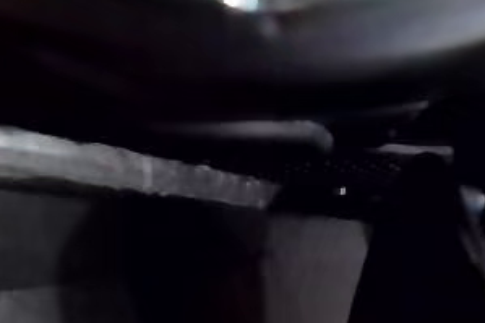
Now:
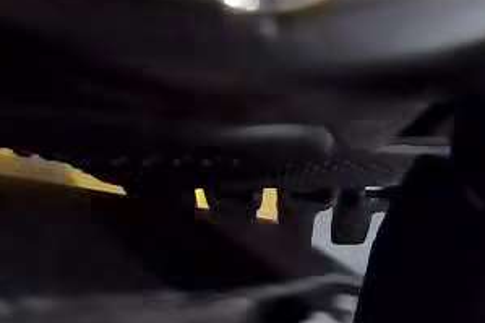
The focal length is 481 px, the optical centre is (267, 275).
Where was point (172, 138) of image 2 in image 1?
on the gripper
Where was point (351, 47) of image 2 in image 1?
on the gripper
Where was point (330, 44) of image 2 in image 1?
on the gripper
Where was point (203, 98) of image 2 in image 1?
on the gripper
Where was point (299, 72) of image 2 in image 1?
on the gripper
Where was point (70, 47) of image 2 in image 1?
on the gripper
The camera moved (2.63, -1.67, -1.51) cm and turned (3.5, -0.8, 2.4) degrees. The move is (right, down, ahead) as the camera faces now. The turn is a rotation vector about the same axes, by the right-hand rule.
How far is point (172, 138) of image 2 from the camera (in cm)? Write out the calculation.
Match in image 1: it moves with the camera, so can't triangulate
Estimated depth ≈ 6.5 cm
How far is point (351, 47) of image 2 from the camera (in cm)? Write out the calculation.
Match in image 1: it moves with the camera, so can't triangulate
Estimated depth ≈ 4.7 cm
